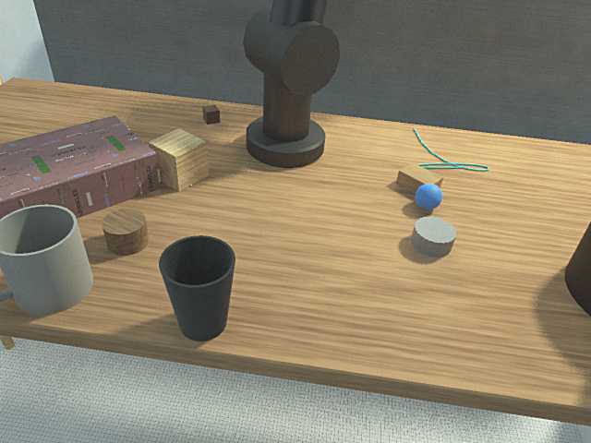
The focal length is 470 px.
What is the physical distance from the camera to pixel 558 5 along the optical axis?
0.919 m

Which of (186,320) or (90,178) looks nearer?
(186,320)

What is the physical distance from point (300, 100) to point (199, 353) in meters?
0.428

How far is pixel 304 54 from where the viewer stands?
681mm

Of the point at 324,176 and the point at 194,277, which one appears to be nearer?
the point at 194,277

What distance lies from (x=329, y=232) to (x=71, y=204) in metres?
0.353

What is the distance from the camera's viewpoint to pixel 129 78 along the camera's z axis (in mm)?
1134

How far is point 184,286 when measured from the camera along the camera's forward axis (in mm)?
439

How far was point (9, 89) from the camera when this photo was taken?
956 millimetres

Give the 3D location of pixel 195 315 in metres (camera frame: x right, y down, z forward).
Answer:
(-0.100, 0.094, 0.472)

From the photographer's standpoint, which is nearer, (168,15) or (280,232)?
(280,232)

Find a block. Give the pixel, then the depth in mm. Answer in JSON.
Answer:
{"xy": [211, 114], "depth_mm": 882}

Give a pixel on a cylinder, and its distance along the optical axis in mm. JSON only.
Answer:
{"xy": [126, 232], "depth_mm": 585}

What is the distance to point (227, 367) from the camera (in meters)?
0.511

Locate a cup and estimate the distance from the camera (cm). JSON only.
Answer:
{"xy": [198, 269], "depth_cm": 51.6}

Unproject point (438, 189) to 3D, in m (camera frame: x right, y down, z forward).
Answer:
(0.212, -0.047, 0.700)

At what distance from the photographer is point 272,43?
2.230 feet

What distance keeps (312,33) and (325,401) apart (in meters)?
1.065

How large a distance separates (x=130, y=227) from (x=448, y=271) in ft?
1.352

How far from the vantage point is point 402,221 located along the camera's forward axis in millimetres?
695
